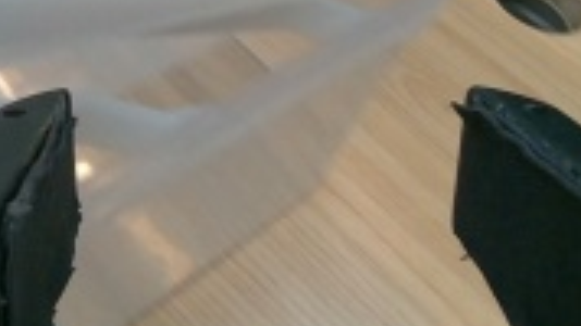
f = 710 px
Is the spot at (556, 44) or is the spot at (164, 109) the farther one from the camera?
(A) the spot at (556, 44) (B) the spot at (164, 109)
(A)

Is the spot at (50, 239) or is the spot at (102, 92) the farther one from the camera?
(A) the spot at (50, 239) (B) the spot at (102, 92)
(B)

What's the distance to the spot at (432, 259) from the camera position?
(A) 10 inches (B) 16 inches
(A)

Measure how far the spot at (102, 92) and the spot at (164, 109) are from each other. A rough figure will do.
1 inch

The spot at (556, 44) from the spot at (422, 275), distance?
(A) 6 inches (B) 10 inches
(A)

